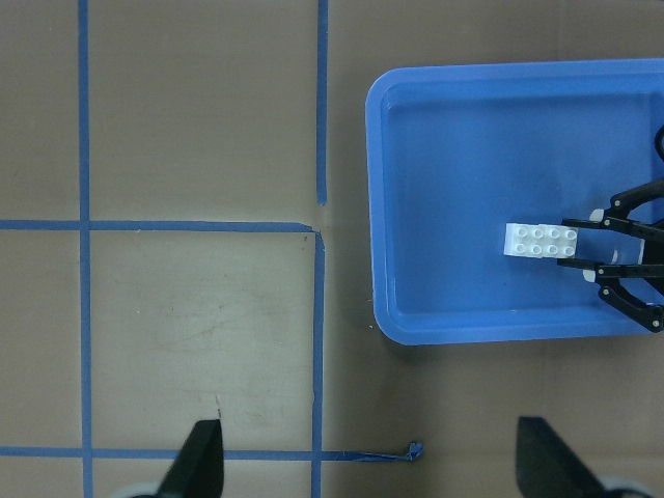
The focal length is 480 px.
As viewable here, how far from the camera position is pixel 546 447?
0.412ft

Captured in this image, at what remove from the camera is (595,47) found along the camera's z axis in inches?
19.16

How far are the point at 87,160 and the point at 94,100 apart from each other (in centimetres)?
6.1

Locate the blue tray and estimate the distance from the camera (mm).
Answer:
(375, 206), 463 mm

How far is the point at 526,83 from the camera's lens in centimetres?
47.0

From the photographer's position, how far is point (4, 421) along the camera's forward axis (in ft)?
1.647

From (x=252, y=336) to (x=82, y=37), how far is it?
348 millimetres

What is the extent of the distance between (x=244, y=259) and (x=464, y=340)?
0.236 meters

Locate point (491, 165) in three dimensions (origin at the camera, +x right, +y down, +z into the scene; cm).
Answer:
(16.0, -8.7, 49.2)

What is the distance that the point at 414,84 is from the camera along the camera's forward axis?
46.0cm

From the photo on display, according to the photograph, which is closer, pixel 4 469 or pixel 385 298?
pixel 385 298

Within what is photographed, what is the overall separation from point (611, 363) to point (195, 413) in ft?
1.439

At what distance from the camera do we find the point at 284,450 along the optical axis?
19.91 inches

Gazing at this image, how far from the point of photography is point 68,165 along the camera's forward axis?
0.490m

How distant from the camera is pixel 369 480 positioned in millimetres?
508

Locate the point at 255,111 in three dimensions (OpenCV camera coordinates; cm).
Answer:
(-8.0, -14.2, 48.8)
